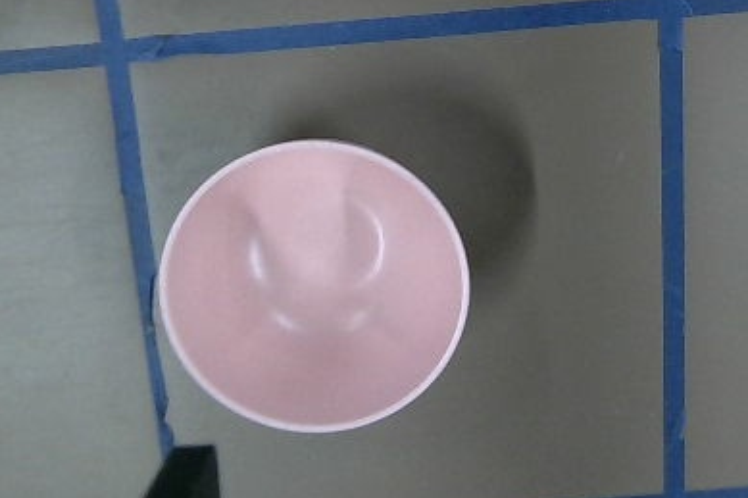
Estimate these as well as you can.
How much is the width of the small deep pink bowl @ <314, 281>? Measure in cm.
~11.8 cm
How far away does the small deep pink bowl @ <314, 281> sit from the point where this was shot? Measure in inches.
~15.6 in
